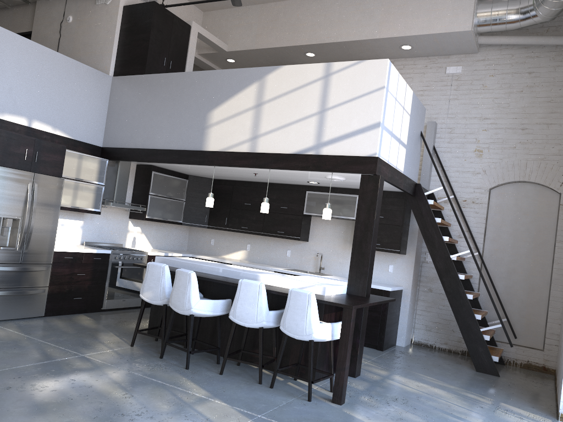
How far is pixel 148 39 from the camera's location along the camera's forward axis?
7260 mm

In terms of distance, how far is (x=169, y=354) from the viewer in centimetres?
519

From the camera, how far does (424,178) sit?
7621mm

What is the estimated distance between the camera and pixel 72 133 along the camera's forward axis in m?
6.97

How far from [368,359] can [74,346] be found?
346 centimetres

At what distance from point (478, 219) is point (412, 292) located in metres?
1.47

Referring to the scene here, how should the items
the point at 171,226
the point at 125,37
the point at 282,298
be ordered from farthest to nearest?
the point at 171,226 → the point at 125,37 → the point at 282,298

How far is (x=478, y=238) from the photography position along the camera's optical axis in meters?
7.30

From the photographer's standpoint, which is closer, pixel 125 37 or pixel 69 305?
pixel 69 305

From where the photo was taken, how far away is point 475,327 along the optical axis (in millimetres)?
6319

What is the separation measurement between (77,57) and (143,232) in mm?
3023

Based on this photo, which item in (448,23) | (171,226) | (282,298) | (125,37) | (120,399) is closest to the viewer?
(120,399)

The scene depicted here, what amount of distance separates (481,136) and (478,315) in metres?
2.76

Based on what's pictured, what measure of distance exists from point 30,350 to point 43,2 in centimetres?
652

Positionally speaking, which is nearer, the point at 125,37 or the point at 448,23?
the point at 448,23

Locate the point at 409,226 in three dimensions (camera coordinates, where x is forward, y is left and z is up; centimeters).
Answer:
(740, -194, -12)

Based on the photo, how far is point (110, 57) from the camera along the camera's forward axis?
752 centimetres

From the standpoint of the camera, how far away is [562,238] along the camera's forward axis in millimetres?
6783

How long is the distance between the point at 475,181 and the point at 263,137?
347 cm

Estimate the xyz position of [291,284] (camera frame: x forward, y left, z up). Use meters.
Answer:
(5.04, -0.11, -0.68)

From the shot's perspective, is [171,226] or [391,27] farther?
[171,226]

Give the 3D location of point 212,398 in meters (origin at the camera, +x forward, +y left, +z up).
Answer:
(4.01, 0.57, -1.48)

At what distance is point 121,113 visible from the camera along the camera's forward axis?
731cm
